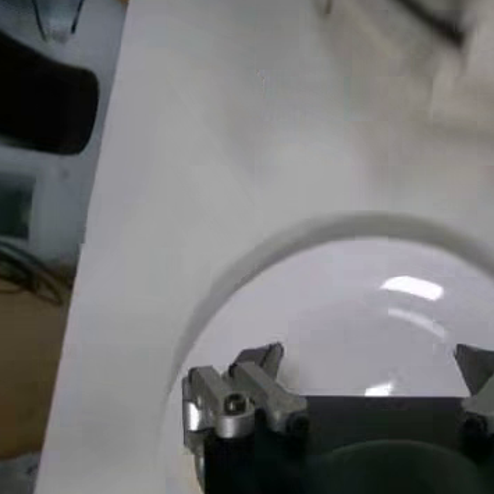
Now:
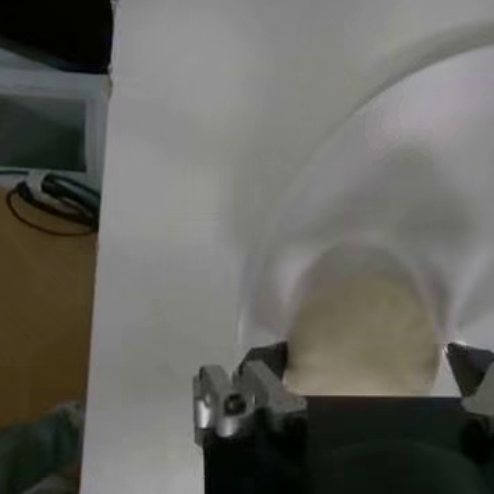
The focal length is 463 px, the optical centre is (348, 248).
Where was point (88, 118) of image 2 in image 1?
[36, 190]
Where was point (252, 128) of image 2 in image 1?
[184, 271]
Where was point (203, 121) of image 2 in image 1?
[148, 263]
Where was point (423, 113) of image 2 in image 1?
[300, 274]
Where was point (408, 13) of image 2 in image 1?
[297, 201]
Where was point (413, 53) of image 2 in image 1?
[299, 228]
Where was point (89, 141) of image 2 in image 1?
[33, 211]
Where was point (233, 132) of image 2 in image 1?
[169, 273]
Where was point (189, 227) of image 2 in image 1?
[131, 339]
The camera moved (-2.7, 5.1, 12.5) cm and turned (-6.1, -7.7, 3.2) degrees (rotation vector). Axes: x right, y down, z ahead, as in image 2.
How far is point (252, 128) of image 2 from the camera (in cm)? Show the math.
Same point in image 1: (184, 271)
Lens distortion: small
Without the rotation = (184, 271) rotated by (6.1, 7.7, -3.2) degrees = (251, 229)
Parallax in y = 229 - 128 = 101 px
Pixels from centre = 229 - 248 = -19 px
Depth = (focal length * move down - pixels from centre * move ahead) / parallax = (463 * 5.1 - (-19) * 12.5) / 101 = (2361.3 - (-237.5)) / 101 = 2598.8 / 101 = 25.7 cm
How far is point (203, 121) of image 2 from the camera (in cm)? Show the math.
Same point in image 1: (148, 263)
Lens distortion: small
Without the rotation = (148, 263) rotated by (6.1, 7.7, -3.2) degrees = (218, 223)
Parallax in y = 223 - 121 = 102 px
Pixels from centre = 223 - 248 = -25 px
Depth = (focal length * move down - pixels from centre * move ahead) / parallax = (463 * 5.1 - (-25) * 12.5) / 102 = (2361.3 - (-312.5)) / 102 = 2673.8 / 102 = 26.2 cm
